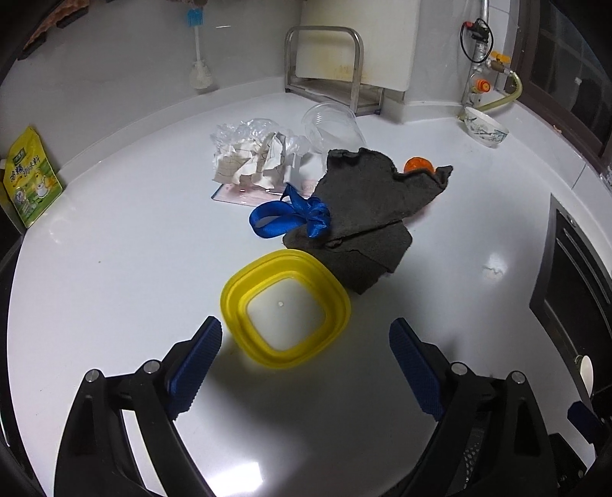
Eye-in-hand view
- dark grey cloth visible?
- yes
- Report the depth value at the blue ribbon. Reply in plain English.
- In this image, the depth of the blue ribbon is roughly 182 mm.
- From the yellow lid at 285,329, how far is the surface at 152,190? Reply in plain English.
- Going straight from the yellow lid at 285,329 to the surface at 152,190 covers 227 mm.
